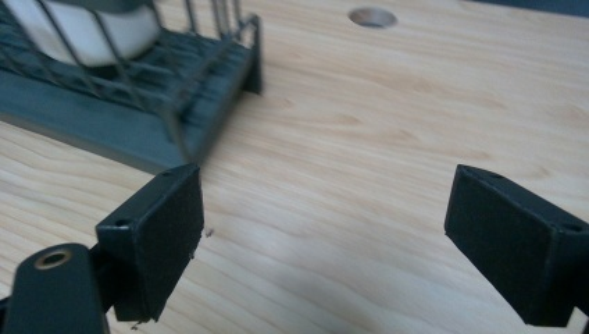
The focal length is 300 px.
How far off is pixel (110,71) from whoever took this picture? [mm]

It's roughly 186 millimeters from the lens.

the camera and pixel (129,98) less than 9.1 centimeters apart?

No.

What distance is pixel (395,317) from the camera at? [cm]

Somewhere near 12.8 centimeters.

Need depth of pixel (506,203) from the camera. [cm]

Looks like 7.0 centimeters.

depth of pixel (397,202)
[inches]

Roughly 6.5 inches.

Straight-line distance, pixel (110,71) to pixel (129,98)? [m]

0.023 meters or so.

